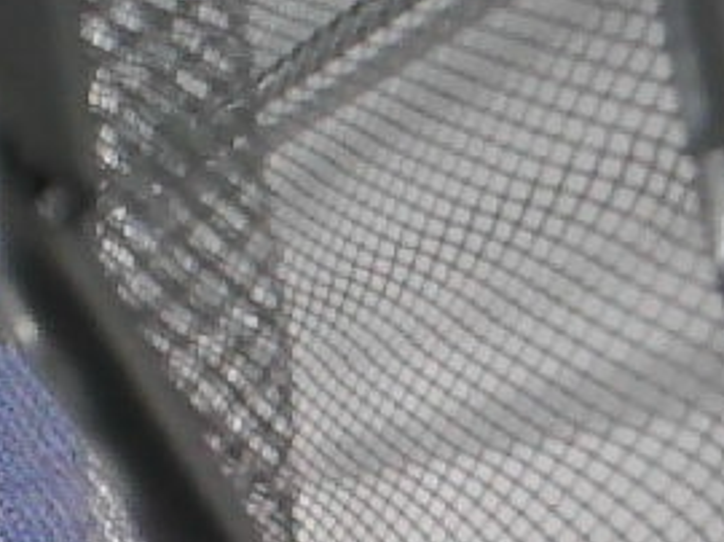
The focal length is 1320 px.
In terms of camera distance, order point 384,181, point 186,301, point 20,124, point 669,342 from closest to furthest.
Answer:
point 20,124, point 186,301, point 669,342, point 384,181

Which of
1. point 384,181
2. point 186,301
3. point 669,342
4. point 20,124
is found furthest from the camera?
point 384,181

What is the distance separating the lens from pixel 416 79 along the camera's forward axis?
251 millimetres

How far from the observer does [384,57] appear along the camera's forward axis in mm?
260

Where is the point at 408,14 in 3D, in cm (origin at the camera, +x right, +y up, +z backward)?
(0.9, 4.8, -25.4)

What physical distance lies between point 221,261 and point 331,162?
13.5cm

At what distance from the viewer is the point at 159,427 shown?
0.073 meters

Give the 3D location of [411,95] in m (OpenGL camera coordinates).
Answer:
(0.009, 0.033, -0.253)

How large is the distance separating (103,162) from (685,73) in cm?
5.0

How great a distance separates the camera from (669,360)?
0.685 feet

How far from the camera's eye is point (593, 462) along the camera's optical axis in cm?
22.5

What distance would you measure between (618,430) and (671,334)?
21 mm

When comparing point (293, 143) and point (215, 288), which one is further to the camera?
point (293, 143)

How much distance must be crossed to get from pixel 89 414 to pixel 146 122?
57mm

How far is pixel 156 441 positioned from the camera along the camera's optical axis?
0.239ft

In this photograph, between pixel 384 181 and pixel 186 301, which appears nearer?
pixel 186 301

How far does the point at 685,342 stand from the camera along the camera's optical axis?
206mm

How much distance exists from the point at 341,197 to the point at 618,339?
0.076 meters

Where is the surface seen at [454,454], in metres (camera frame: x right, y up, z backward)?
(0.017, -0.035, -0.250)

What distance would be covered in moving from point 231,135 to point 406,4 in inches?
3.58

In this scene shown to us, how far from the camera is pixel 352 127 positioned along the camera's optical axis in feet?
0.882

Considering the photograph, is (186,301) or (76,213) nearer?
(76,213)

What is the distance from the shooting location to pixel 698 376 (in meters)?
0.204
